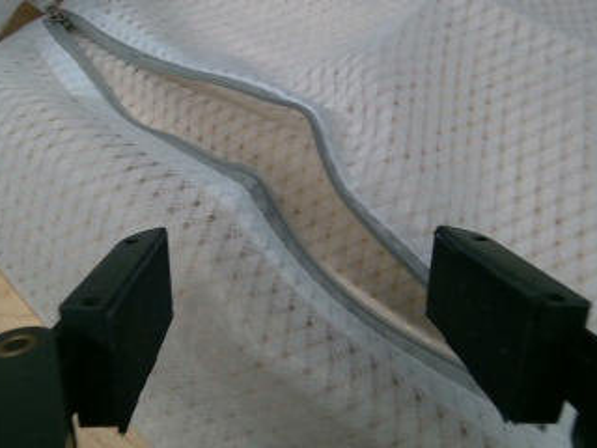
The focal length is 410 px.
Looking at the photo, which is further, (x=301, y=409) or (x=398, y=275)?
(x=398, y=275)

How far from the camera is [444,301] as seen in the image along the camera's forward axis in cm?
9.4

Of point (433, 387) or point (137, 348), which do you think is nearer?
point (137, 348)

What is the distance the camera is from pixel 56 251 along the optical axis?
0.125 metres

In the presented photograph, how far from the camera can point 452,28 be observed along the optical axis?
0.164 metres

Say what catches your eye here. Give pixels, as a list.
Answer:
- mesh bag (390, 120)

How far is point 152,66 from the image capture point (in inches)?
6.50

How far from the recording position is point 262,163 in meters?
0.149

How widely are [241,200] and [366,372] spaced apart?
0.200 feet

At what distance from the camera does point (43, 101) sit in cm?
14.8

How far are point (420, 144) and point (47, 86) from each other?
153 millimetres

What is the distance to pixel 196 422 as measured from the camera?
0.115 metres

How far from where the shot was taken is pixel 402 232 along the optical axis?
0.137 metres

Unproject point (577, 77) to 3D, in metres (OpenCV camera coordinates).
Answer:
(0.100, -0.053, 0.154)

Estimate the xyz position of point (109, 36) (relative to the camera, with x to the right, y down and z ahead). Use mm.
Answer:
(-85, -84, 175)

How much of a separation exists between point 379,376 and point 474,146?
0.087 metres

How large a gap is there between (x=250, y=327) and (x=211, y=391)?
0.022 m

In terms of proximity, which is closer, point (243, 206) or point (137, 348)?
point (137, 348)
